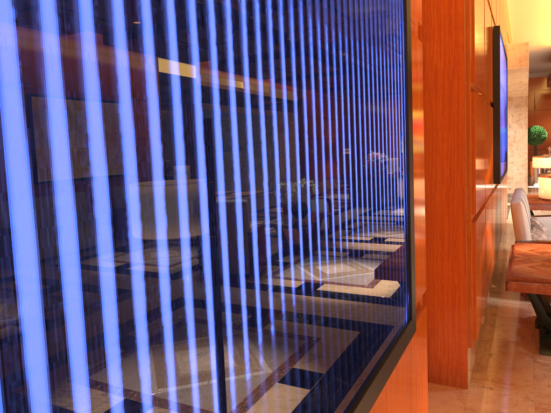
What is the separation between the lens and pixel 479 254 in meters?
3.17

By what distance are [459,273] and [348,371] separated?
8.20 feet

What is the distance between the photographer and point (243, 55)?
1.38 feet

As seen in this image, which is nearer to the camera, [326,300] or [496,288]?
[326,300]

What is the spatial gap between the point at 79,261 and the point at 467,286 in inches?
119

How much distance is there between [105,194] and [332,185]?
374 mm

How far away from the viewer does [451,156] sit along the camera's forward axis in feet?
9.49

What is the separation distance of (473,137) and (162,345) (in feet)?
9.52

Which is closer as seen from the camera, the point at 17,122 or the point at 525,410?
the point at 17,122

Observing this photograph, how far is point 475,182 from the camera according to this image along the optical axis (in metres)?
2.93

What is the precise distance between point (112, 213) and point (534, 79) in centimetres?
2225

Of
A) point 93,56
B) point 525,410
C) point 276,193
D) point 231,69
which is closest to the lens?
point 93,56

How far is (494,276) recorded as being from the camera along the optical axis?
17.7ft

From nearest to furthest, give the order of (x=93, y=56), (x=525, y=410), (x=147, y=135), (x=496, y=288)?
(x=93, y=56), (x=147, y=135), (x=525, y=410), (x=496, y=288)

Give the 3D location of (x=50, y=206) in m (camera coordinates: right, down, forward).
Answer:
(-0.12, 0.01, 0.25)

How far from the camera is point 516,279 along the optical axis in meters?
3.26

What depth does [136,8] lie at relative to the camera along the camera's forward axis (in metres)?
0.31

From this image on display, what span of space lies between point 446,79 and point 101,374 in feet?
9.58

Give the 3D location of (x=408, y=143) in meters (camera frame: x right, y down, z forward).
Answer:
(0.27, -0.09, 0.99)

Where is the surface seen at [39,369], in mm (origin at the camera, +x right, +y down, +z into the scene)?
(-121, 94, 245)

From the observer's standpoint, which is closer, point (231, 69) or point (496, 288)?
point (231, 69)

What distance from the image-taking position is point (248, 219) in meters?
0.43

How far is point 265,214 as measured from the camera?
46cm
